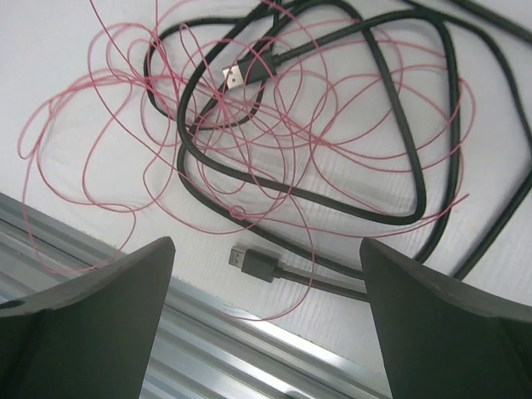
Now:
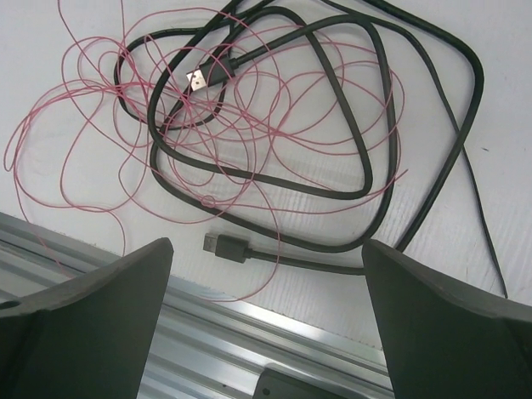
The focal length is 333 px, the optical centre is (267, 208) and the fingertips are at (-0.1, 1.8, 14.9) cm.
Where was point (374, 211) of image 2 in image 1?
[423, 240]
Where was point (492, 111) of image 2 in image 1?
out of view
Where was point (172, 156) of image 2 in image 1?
[201, 160]
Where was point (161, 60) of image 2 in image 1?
[196, 52]
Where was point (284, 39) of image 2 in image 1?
[336, 35]
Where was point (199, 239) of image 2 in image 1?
[225, 251]
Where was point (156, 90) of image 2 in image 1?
[189, 86]
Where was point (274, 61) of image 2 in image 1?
[323, 60]
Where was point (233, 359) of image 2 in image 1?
[253, 382]
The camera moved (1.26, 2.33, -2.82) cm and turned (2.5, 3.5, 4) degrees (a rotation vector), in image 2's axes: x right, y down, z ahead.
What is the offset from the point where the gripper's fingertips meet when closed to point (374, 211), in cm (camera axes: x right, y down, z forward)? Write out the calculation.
Same point in image 1: (423, 240)
Lens distortion: small
With the camera's turn undone = (423, 240) rotated by (-2.5, -3.5, -4) degrees = (402, 244)
Shift in y = 244 − 211 = 33 px
Pixels from centre = 244 − 208 = 36 px
Depth = (focal length × move down − pixels from centre × move ahead) ÷ shift = (333 × 2.33 − 36 × (-2.82)) ÷ 33 = (775.89 − (-101.52)) ÷ 33 = 877.41 ÷ 33 = 26.6 cm
Right of the camera = (x − centre x) × depth ÷ focal length = (374 − 267) × 26.6 ÷ 333 = 8.5 cm
Down from the camera = (y − centre y) × depth ÷ focal length = (211 − 208) × 26.6 ÷ 333 = 0.2 cm
Offset = (right, down, depth) − fingertips = (8.5, 0.2, 26.6) − (-0.1, 1.8, 14.9) = (8.6, -1.6, 11.7) cm
Between the fingers? no
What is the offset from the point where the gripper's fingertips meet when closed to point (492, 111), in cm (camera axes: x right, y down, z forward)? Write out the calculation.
Same point in image 1: out of view, so can't triangulate
Estimated depth ≈ 25.6 cm
Right of the camera ≈ 17.6 cm
Down from the camera ≈ -7.6 cm
Offset = (right, down, depth) − fingertips = (17.6, -7.6, 25.6) − (-0.1, 1.8, 14.9) = (17.7, -9.4, 10.7) cm
Between the fingers? no
